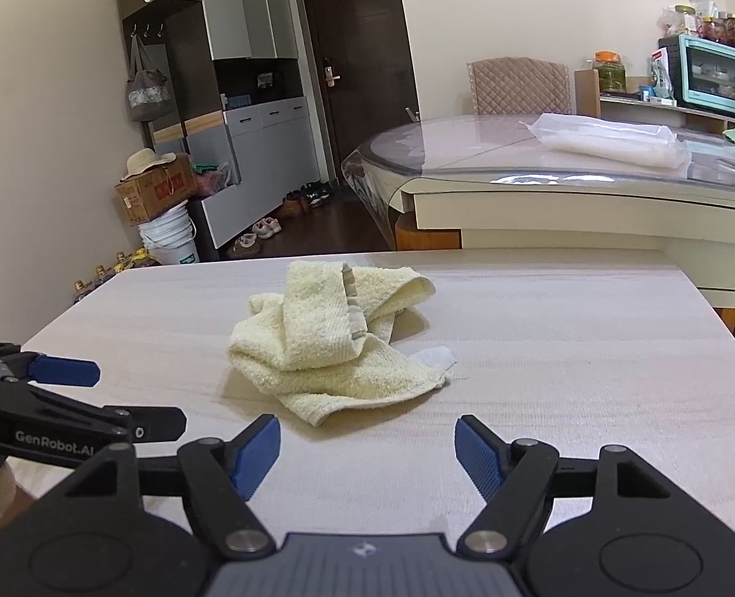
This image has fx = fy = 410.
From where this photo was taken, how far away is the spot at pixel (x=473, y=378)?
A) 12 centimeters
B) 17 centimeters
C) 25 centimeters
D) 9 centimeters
C)
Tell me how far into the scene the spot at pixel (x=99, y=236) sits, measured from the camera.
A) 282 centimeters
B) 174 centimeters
B)
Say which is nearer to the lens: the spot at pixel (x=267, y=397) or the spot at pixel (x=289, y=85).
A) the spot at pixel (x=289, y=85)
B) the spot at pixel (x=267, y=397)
B)
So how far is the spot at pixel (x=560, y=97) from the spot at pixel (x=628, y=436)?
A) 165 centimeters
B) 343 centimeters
A)
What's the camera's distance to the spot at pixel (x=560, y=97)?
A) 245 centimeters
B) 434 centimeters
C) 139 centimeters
C)
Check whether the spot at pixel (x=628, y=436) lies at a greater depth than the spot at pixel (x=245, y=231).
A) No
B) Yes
A)
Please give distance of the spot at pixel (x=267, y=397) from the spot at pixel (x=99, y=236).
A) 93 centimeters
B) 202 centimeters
B)
